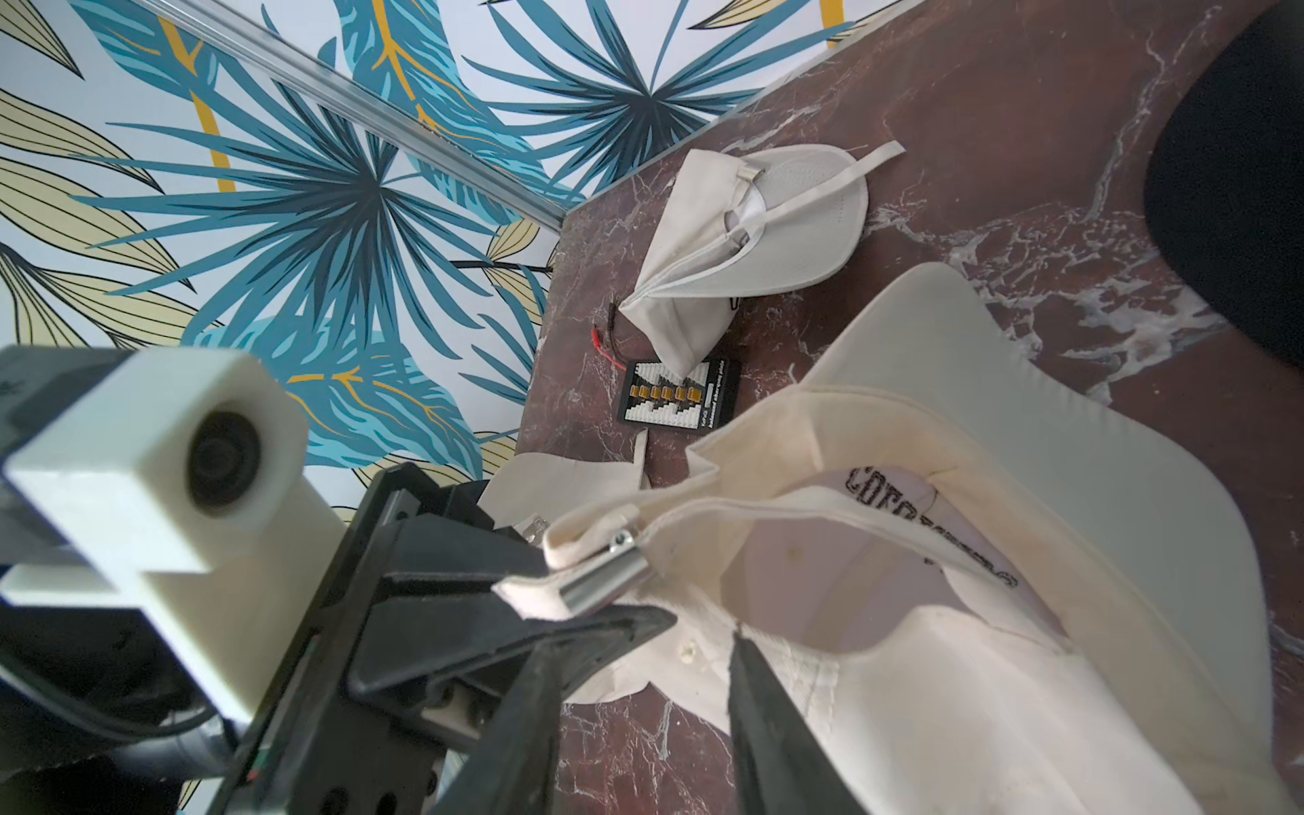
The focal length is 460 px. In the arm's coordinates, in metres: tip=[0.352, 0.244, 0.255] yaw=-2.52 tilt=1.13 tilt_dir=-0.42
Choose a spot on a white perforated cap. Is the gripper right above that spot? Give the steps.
White perforated cap: pixel (763, 219)
Where the gripper would land: (977, 645)
Gap right in the image ~ -0.064 m
Gap up in the image ~ 0.295 m
Image right, in the arm's axes = (cos(yaw), sin(yaw)) = (cos(-2.52), sin(-2.52)) = (-0.813, -0.582)
Image up, in the arm's axes = (-sin(yaw), cos(yaw)) = (0.582, -0.813)
Move = gap right * image right + gap up * image up = -0.064 * (-0.813, -0.582) + 0.295 * (0.582, -0.813) = (0.224, -0.203) m
New position = tip + move = (0.352, 0.244) + (0.224, -0.203) = (0.576, 0.041) m
Distance to move = sqrt(0.224**2 + (-0.203)**2) = 0.302 m
Lined up (within 0.02 m)? 0.302 >= 0.02, so no
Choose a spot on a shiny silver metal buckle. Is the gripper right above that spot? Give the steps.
Shiny silver metal buckle: pixel (606, 568)
Where the gripper would land: (977, 645)
Gap right in the image ~ -0.014 m
Gap up in the image ~ 0.019 m
Image right, in the arm's axes = (cos(yaw), sin(yaw)) = (cos(-2.52), sin(-2.52)) = (-0.813, -0.582)
Image up, in the arm's axes = (-sin(yaw), cos(yaw)) = (0.582, -0.813)
Move = gap right * image right + gap up * image up = -0.014 * (-0.813, -0.582) + 0.019 * (0.582, -0.813) = (0.022, -0.007) m
New position = tip + move = (0.352, 0.244) + (0.022, -0.007) = (0.374, 0.237) m
Distance to move = sqrt(0.022**2 + (-0.007)**2) = 0.023 m
Lined up (within 0.02 m)? 0.023 >= 0.02, so no
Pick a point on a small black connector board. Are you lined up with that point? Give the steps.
Small black connector board: pixel (678, 399)
Where the gripper would land: (977, 645)
Gap right in the image ~ -0.189 m
Gap up in the image ~ 0.192 m
Image right, in the arm's axes = (cos(yaw), sin(yaw)) = (cos(-2.52), sin(-2.52)) = (-0.813, -0.582)
Image up, in the arm's axes = (-sin(yaw), cos(yaw)) = (0.582, -0.813)
Move = gap right * image right + gap up * image up = -0.189 * (-0.813, -0.582) + 0.192 * (0.582, -0.813) = (0.265, -0.046) m
New position = tip + move = (0.352, 0.244) + (0.265, -0.046) = (0.617, 0.198) m
Distance to move = sqrt(0.265**2 + (-0.046)**2) = 0.269 m
Lined up (within 0.02 m)? 0.269 >= 0.02, so no
